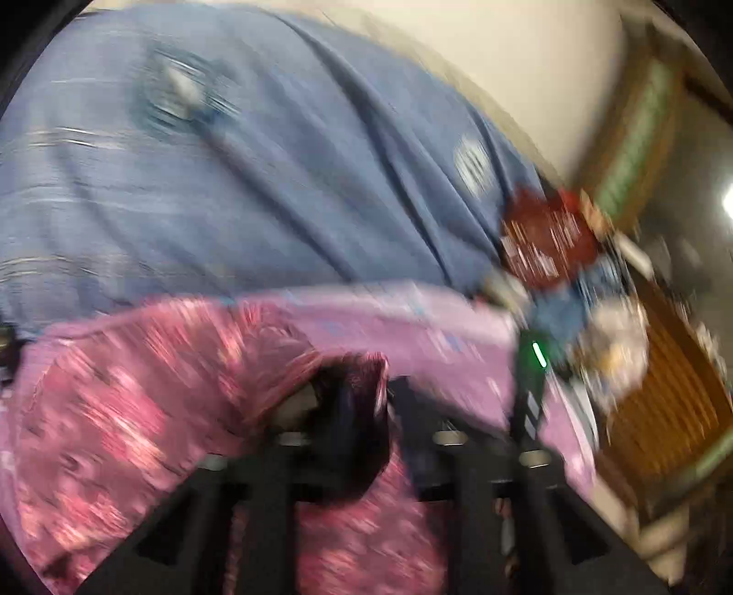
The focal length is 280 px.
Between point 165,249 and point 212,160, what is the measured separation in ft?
0.374

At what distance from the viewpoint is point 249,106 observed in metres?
0.241

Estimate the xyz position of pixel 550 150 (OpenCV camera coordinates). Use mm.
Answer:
(626, -558, 701)

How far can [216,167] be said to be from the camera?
0.256 m

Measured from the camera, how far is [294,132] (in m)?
0.285

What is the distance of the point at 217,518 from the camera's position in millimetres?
45

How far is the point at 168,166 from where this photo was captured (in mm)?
221

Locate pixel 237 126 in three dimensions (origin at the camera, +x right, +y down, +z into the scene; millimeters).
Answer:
(-150, -213, 245)

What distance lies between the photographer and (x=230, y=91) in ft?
0.722

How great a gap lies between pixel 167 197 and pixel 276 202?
136mm

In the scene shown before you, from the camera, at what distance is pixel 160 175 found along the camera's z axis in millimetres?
219

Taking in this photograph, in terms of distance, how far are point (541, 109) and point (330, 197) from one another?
30.74 inches

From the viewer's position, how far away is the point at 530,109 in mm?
557

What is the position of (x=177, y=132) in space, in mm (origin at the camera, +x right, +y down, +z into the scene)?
(-213, -200, 211)

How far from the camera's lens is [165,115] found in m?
0.190
